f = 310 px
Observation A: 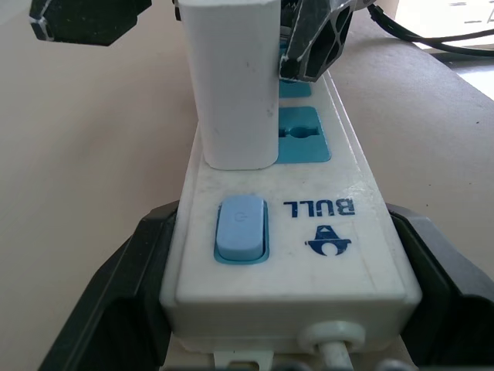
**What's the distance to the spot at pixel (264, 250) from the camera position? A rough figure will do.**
0.07 m

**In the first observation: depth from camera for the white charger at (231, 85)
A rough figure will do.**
0.07 m

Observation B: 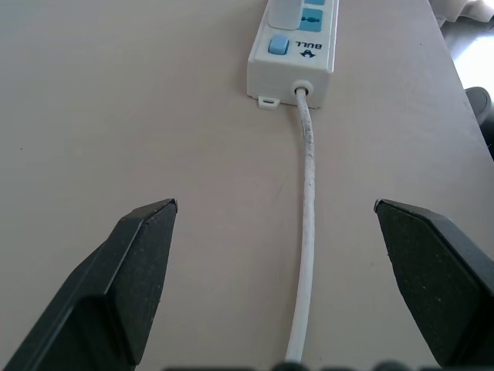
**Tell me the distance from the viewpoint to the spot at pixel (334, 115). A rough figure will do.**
0.22 m

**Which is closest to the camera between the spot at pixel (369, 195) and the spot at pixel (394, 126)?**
The spot at pixel (369, 195)

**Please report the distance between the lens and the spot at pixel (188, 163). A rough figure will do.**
0.20 m

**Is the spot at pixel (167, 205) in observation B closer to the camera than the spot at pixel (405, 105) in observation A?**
Yes

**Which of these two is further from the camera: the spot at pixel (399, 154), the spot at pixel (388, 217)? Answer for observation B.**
The spot at pixel (399, 154)

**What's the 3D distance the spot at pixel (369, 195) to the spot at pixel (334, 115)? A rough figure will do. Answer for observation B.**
0.07 m

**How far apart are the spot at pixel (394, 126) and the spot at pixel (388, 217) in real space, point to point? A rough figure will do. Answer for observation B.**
0.15 m

